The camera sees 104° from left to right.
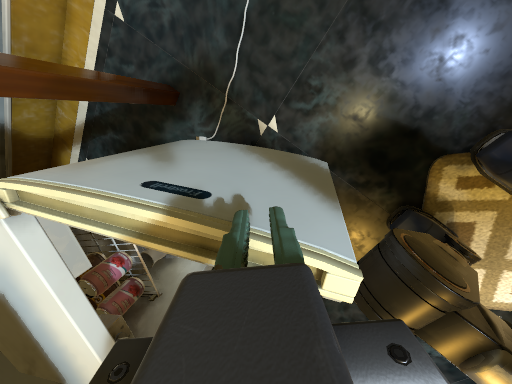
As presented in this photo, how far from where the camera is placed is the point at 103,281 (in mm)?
502

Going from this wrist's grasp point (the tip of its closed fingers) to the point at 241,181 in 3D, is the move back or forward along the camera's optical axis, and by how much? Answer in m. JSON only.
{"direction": "forward", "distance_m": 0.152}

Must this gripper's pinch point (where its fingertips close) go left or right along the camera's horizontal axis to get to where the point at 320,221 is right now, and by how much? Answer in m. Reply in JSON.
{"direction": "right", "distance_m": 0.075}

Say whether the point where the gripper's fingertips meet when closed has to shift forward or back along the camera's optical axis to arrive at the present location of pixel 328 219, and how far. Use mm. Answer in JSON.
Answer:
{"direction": "forward", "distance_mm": 86}

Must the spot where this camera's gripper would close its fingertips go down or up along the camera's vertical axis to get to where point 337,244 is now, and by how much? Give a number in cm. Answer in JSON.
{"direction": "down", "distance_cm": 3.3}

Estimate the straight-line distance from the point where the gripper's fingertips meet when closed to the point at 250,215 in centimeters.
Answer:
6.0

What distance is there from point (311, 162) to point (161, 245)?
41.0cm

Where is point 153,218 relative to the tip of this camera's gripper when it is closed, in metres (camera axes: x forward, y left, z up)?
(0.044, 0.111, -0.007)

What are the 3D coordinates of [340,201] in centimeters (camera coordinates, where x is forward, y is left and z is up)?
(63.6, -26.8, -3.0)

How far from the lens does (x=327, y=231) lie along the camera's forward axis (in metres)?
0.23

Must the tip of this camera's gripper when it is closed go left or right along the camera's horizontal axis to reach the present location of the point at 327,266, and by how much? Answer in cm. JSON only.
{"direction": "right", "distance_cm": 6.1}

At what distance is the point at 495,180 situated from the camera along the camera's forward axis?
0.50 meters

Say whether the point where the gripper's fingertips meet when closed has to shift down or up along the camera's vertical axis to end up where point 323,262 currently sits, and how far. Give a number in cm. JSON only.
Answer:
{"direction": "down", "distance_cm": 4.1}

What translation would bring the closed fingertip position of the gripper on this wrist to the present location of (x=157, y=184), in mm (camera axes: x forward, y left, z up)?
(104, 136, 31)

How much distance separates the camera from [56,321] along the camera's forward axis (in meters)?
0.36

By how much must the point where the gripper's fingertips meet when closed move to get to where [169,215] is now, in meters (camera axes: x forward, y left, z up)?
(0.038, 0.091, -0.003)

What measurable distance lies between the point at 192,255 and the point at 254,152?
1.181 feet

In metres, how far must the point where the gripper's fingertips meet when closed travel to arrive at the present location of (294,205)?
0.11

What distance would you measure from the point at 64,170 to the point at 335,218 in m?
0.40

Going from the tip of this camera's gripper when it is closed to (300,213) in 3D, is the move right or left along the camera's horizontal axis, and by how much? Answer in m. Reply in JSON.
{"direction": "right", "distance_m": 0.053}
